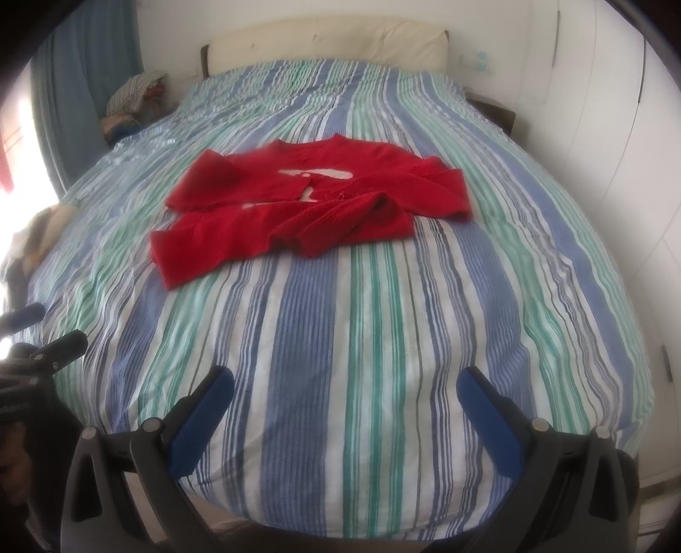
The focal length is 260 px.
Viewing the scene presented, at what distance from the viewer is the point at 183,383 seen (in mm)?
196

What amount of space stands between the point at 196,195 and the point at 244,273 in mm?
210

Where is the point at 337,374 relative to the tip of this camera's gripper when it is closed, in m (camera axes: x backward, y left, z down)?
(-0.080, 0.006, 0.031)

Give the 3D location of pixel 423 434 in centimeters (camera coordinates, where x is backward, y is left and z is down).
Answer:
(-18.0, -6.4, 11.3)

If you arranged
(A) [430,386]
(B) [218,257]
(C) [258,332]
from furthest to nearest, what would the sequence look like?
(B) [218,257] > (C) [258,332] > (A) [430,386]

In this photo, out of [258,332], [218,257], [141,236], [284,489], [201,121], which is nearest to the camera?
[284,489]

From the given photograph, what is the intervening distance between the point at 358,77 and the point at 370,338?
1448 millimetres

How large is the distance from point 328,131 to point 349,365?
54.3 centimetres

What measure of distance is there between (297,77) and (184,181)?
1.245m

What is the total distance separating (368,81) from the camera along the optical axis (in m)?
1.038

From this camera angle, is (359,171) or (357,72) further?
(357,72)

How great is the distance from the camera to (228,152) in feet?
1.665

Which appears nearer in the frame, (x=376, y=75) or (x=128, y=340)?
(x=128, y=340)

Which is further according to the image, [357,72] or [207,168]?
[357,72]

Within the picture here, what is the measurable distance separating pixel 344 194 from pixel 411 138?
29.9 cm

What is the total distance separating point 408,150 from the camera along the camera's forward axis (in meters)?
0.450

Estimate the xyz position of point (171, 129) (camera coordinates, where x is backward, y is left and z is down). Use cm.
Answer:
(-83.5, 78.6, -74.6)

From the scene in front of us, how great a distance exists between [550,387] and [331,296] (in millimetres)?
237

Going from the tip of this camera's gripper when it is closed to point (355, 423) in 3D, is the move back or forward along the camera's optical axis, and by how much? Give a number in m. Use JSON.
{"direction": "forward", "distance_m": 0.058}

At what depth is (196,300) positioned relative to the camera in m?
0.255

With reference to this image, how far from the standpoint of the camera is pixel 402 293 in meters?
0.254

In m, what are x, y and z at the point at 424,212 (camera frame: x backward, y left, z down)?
(-0.335, -0.110, -0.110)

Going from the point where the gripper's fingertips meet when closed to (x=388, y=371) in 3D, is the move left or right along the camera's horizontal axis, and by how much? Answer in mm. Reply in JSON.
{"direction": "right", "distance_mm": 36}

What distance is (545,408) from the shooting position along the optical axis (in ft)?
0.555

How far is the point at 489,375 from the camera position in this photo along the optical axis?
0.203m

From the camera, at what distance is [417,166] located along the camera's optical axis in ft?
1.292

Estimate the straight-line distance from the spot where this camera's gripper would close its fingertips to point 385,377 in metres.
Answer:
0.090
